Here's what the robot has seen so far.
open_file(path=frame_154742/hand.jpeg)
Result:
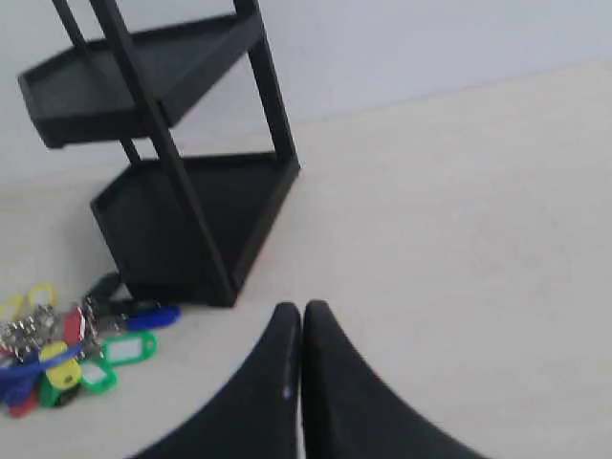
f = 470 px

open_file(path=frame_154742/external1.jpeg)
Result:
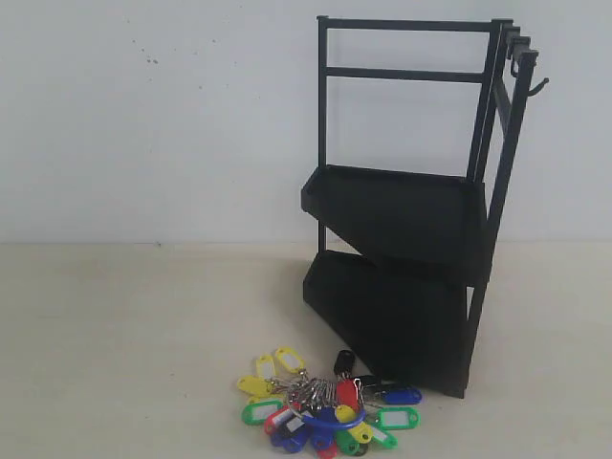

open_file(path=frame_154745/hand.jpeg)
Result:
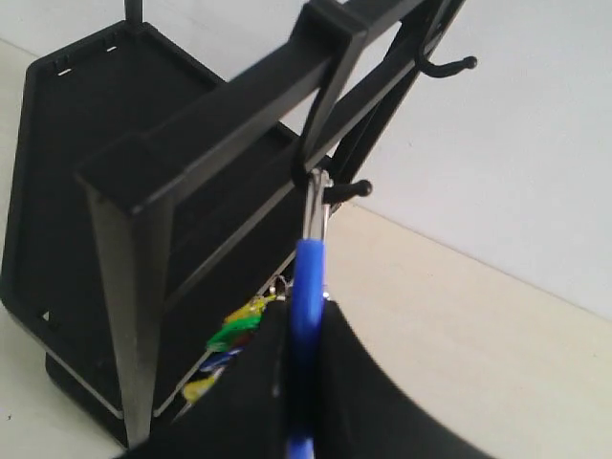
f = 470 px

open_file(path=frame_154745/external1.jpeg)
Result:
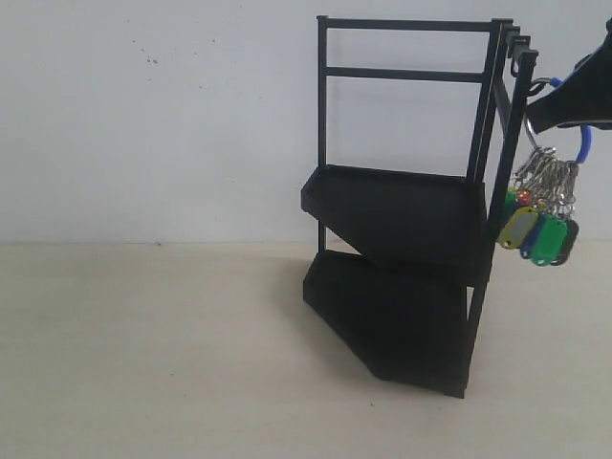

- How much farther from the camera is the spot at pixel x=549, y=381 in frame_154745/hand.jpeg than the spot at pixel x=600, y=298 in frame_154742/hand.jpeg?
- 19.2 centimetres
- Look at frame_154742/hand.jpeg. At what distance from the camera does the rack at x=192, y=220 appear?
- Approximately 36.7 centimetres
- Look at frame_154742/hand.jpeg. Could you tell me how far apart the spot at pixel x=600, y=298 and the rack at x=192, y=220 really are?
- Approximately 30.5 centimetres
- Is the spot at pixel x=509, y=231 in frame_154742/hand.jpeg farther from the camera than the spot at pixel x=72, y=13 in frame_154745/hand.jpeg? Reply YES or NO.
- NO
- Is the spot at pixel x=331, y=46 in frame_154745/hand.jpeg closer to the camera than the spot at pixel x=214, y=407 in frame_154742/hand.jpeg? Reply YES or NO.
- NO
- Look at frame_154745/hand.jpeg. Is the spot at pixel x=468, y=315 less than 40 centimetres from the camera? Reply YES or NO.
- NO
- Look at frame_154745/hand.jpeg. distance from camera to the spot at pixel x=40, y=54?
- Approximately 61.2 centimetres
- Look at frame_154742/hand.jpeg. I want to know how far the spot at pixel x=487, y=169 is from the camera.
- Approximately 50.2 centimetres
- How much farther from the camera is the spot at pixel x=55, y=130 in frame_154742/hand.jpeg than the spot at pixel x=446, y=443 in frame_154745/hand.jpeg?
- 28.7 centimetres
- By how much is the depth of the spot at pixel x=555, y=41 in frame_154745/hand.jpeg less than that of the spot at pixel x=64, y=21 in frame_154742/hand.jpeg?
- 16.9 centimetres
